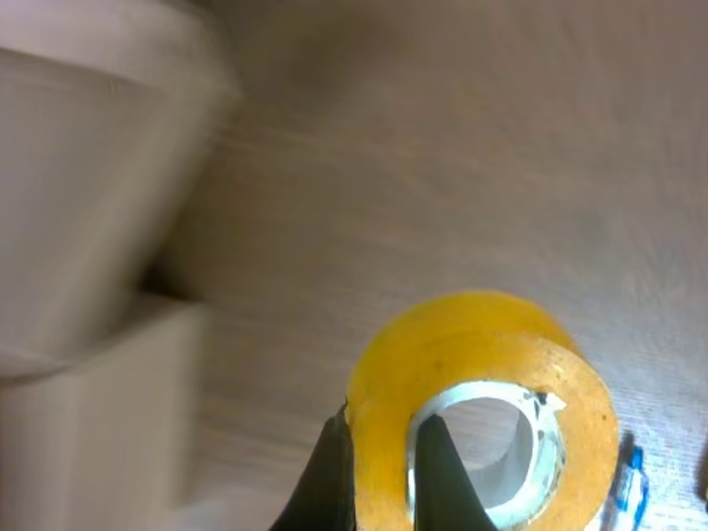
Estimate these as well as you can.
how far is point column 583, row 269 from point column 165, row 162 in real life ~192 millimeters
how far is point column 435, row 124 from point column 75, row 242 in real life ~181 millimeters
how far is point column 670, row 273 from point column 285, row 289 in real life ~170 millimeters
What's the depth to point column 583, row 269? ~200 millimeters
Tell me whether point column 75, row 242 is closer to the camera than point column 435, row 124. Yes or no? no
is point column 285, row 289 further away than 330 millimeters from cam
Yes or no? no
Please report the distance between the lens and point column 617, row 326. ~203 millimeters
How far away from the viewer does point column 165, row 162 sit? ~223 millimeters
